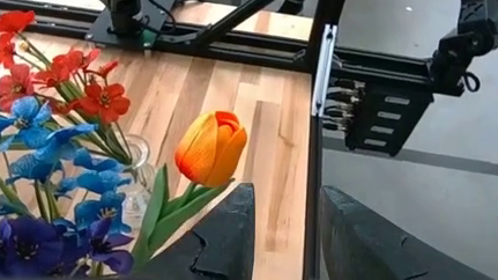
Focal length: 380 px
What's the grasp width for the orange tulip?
roughly 0.031m
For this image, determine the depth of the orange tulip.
roughly 0.193m
